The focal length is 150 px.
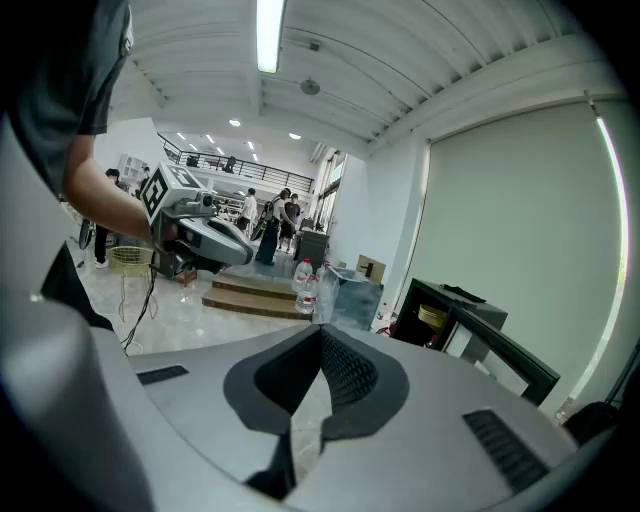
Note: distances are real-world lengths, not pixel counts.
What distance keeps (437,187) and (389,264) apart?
972 millimetres

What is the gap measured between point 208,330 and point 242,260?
1632 mm

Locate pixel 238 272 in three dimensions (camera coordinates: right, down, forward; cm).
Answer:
(-134.6, 32.7, 229.4)

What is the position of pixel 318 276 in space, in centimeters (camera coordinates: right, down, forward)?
(-2.7, 31.2, 194.9)

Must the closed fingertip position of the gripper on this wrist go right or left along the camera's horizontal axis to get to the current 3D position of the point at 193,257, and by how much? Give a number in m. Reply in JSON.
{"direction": "left", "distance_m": 0.197}

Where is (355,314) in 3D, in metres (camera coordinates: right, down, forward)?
(0.360, 0.639, 1.473)

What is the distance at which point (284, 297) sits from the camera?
6.953 feet

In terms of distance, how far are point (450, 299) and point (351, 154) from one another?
2587 mm

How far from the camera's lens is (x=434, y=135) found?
1.22 meters

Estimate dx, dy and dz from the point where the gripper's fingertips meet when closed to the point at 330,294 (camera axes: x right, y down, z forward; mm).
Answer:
(110, 381, 1423)

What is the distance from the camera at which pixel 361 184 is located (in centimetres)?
240.8

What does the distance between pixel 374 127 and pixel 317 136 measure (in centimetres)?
87.5

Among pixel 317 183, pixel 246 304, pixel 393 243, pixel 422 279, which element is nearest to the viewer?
pixel 422 279

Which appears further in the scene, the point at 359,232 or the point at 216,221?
the point at 359,232

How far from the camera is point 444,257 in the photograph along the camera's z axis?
1142 millimetres

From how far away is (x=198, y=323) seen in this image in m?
1.23

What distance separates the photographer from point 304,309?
1.90 m

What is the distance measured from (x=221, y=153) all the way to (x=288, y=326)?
24.124 feet

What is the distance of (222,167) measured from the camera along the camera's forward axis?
17.532 ft

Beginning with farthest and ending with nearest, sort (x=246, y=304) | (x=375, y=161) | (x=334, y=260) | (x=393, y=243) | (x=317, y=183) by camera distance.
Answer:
(x=317, y=183) → (x=334, y=260) → (x=375, y=161) → (x=246, y=304) → (x=393, y=243)

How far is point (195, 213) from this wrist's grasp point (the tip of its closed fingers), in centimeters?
22.9

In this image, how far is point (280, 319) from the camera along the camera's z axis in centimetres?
177.9

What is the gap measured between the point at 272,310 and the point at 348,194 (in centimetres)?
245.1

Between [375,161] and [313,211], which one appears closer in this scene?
[375,161]

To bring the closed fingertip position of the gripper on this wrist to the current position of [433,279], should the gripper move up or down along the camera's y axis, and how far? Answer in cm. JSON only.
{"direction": "down", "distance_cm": 20.0}

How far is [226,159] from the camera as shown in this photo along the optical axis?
527.3cm

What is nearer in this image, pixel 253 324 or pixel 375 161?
pixel 253 324
